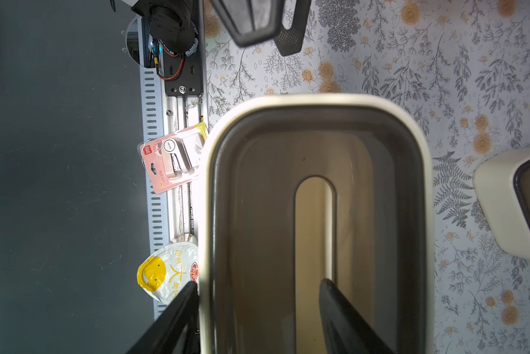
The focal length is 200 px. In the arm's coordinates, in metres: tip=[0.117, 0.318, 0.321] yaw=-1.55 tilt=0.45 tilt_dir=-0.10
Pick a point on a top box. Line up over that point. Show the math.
Top box: pixel (308, 103)
Spot straight below the gripper: (249, 202)
Error right in the image: about 0.025 m
Error up in the image: about 0.085 m
Image right, in the arm's axes = (cos(yaw), sin(yaw)) = (cos(-1.55), sin(-1.55)) = (0.021, -1.000)
Image up, in the arm's axes = (-sin(yaw), cos(yaw)) = (1.000, 0.021)
Move = error right * image right + error up * image up = 0.025 * (0.021, -1.000) + 0.085 * (1.000, 0.021) = (0.086, -0.023) m
Goal = tip + move = (0.117, 0.318) + (0.086, -0.023) = (0.203, 0.295) m
Distance to move = sqrt(0.086^2 + (-0.023)^2) = 0.089 m
Already lined up (within 0.02 m)? 0.089 >= 0.02, so no
